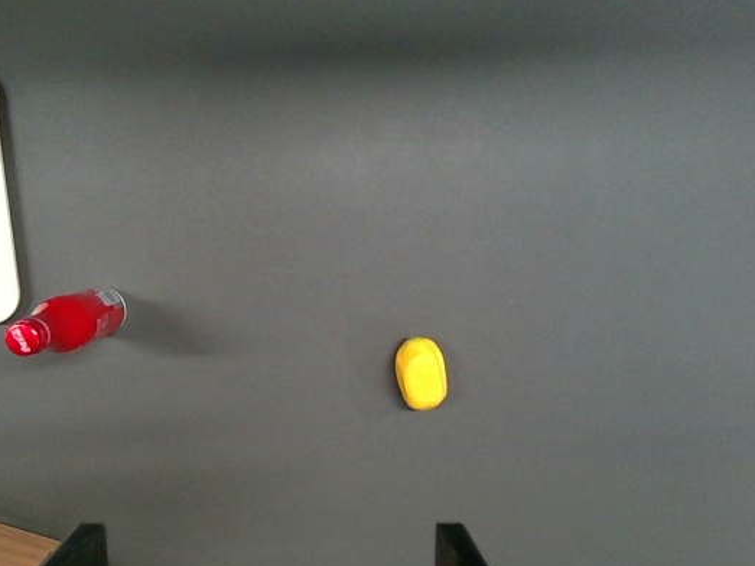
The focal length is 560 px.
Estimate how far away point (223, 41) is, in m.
0.563
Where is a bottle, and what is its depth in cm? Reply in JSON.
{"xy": [67, 321], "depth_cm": 47.1}
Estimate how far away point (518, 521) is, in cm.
67.0
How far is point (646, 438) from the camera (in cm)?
65.9
